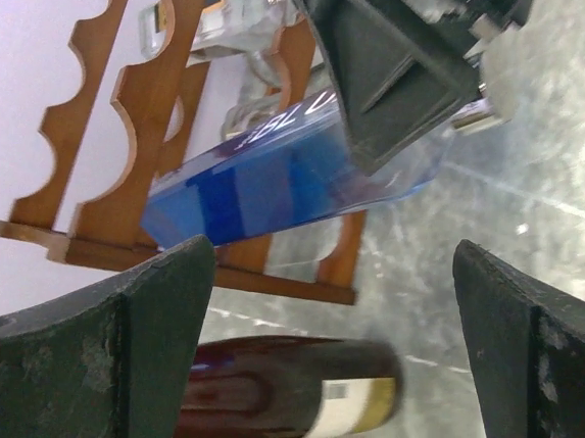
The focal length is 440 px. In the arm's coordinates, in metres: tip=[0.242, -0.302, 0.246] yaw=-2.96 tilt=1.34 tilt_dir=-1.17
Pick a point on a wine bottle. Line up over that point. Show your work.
Wine bottle: pixel (275, 386)
Going straight down, the gripper lands at: (569, 311)
Gap right in the picture ≈ -0.142 m
Gap up in the picture ≈ -0.050 m
Picture right, in the arm's axes = (cos(yaw), sin(yaw)) = (cos(-2.96), sin(-2.96)) = (-0.984, -0.181)
Picture up, in the arm's axes = (-sin(yaw), cos(yaw)) = (0.181, -0.984)
Move = gap right · picture right + gap up · picture up = -0.142 · (-0.984, -0.181) + (-0.050) · (0.181, -0.984) = (0.131, 0.075) m
New position = tip + move = (0.242, -0.302) + (0.131, 0.075) = (0.373, -0.227) m
Distance to move = √(0.131² + 0.075²) = 0.151 m
Lined up already (within 0.02 m)? 0.151 ≥ 0.02, so no
